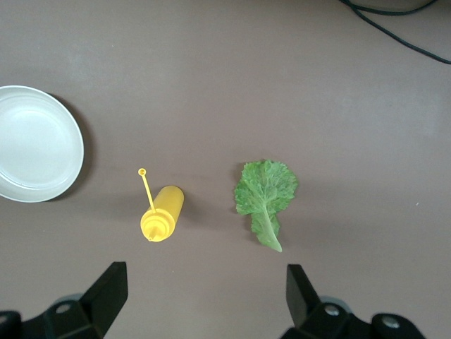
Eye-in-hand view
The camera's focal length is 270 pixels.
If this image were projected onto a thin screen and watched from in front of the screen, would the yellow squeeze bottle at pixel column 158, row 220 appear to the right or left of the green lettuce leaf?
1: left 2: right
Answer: 1
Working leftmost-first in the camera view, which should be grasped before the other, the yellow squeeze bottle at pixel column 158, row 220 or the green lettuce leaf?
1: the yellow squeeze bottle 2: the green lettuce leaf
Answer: 1
